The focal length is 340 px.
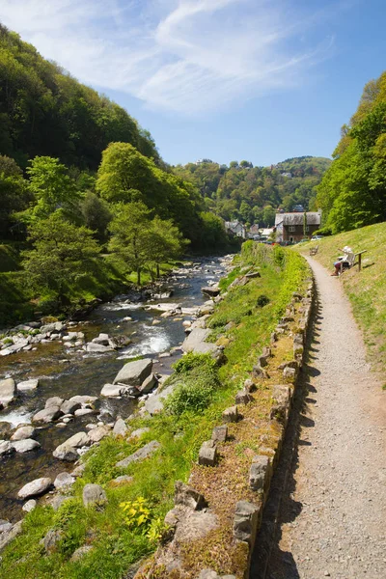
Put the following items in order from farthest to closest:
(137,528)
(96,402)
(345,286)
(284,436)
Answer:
(345,286), (96,402), (284,436), (137,528)

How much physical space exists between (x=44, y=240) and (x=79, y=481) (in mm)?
26719

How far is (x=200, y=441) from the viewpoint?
8562 millimetres

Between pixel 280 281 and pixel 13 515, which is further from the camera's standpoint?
pixel 280 281

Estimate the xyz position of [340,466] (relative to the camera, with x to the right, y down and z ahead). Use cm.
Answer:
(330, 397, 770)

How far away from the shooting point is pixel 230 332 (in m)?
19.2

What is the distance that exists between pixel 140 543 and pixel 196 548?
1258mm

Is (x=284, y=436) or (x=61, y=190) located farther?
(x=61, y=190)

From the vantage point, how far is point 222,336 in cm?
1931

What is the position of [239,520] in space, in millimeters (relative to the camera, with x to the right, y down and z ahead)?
(733, 3619, 5371)

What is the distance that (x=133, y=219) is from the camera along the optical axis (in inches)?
1719

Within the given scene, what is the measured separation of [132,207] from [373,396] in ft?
128

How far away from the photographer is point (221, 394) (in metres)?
11.6

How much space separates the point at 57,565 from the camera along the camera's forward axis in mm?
6301

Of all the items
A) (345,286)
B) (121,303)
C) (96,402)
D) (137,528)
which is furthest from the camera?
(121,303)

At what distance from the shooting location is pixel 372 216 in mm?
47000

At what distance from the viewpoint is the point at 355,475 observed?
7.40 m

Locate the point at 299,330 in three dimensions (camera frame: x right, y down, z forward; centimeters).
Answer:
(427, 164, 1375)

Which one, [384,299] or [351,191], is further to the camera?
[351,191]

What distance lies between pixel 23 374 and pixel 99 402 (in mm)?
6312

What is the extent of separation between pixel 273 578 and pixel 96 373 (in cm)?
1477

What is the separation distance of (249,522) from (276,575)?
3.22ft

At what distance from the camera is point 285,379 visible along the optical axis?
1038 cm
